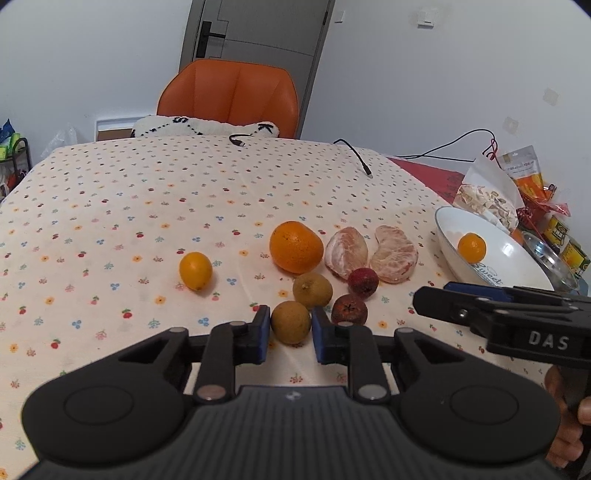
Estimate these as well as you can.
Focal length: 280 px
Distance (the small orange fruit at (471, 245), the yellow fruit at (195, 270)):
29.7 cm
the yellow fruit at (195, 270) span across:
2.4 cm
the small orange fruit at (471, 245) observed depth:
27.9 cm
